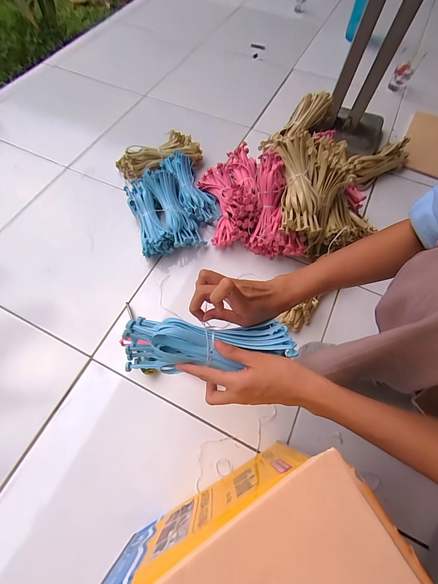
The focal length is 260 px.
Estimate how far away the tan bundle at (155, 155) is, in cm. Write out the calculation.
Opposite edges: (115, 163), (199, 145)
True size: about 23.5 cm
Size in the image = sqrt((199 - 115)^2 + (163 - 145)^2) = 86 px
Depth = focal length * true size / size in the image = 260 * 23.5 / 86 = 71.0 cm
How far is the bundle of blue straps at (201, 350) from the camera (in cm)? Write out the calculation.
Opposite edges: (121, 343), (296, 347)
True size: about 21.8 cm
Size in the image = sqrt((296 - 121)^2 + (347 - 343)^2) = 175 px
Depth = focal length * true size / size in the image = 260 * 21.8 / 175 = 32.4 cm
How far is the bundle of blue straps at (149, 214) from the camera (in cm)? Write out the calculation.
Opposite edges: (138, 180), (160, 255)
True size: about 18.7 cm
Size in the image = sqrt((160 - 138)^2 + (255 - 180)^2) = 78 px
Depth = focal length * true size / size in the image = 260 * 18.7 / 78 = 62.3 cm
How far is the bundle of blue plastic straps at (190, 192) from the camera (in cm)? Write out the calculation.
Opposite edges: (169, 156), (212, 224)
True size: about 20.6 cm
Size in the image = sqrt((212 - 169)^2 + (224 - 156)^2) = 80 px
Depth = focal length * true size / size in the image = 260 * 20.6 / 80 = 67.0 cm
